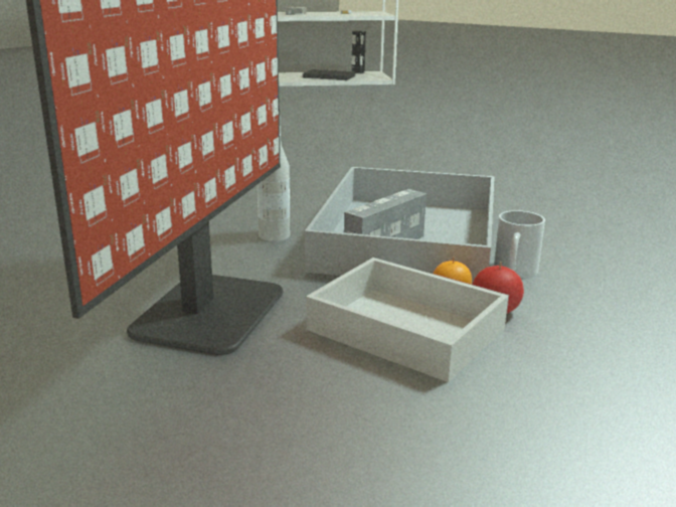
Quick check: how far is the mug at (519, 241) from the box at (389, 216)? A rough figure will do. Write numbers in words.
Nine inches
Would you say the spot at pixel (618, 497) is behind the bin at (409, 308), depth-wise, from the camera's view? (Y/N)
N
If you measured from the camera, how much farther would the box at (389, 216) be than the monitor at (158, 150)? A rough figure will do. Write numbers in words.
Sixteen inches
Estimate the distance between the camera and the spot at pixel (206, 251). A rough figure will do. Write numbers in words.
Forty-one inches
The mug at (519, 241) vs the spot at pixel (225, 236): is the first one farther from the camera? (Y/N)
N
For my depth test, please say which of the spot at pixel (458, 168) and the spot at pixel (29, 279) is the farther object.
The spot at pixel (458, 168)
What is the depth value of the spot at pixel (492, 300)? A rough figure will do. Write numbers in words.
Forty inches
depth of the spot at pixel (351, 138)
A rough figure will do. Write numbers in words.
Eighty-two inches
